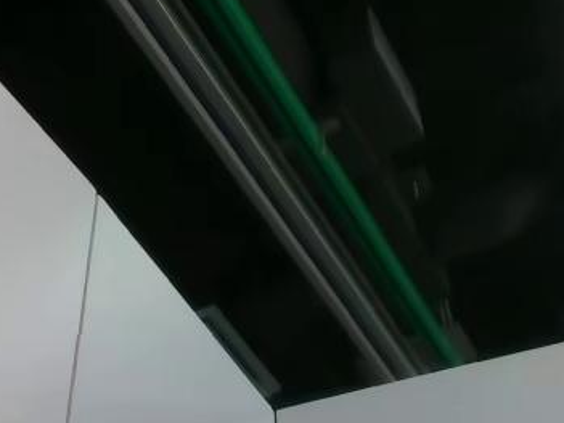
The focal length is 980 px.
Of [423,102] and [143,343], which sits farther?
[423,102]

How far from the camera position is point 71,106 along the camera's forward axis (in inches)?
99.75

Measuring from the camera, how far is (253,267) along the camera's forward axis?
118.11 inches

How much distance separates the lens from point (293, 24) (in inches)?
111.64

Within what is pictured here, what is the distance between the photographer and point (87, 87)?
8.188 ft

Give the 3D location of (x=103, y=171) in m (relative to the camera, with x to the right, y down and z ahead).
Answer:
(-0.493, -0.111, 2.692)

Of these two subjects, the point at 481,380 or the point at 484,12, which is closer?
the point at 481,380

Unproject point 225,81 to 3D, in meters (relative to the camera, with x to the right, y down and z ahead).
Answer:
(-0.149, -0.345, 2.580)

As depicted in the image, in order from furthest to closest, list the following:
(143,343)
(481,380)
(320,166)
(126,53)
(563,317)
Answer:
1. (563,317)
2. (320,166)
3. (126,53)
4. (481,380)
5. (143,343)

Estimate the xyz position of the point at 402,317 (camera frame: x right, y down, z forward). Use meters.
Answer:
(0.382, 0.337, 3.113)

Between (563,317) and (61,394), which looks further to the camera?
(563,317)

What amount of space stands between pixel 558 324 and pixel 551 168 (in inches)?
35.24

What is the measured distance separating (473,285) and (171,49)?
1737 millimetres

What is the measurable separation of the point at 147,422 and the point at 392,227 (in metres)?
2.50

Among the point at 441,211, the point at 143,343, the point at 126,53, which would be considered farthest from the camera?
the point at 441,211

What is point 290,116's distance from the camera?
2685 mm

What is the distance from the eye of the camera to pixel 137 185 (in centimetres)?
273.6

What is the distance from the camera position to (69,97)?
251.3 centimetres

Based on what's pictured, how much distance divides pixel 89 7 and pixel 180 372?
1.55 metres

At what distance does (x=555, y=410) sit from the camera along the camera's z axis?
1075 millimetres

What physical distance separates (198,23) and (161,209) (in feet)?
1.90

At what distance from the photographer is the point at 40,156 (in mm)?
857

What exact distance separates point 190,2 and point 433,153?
1081 millimetres
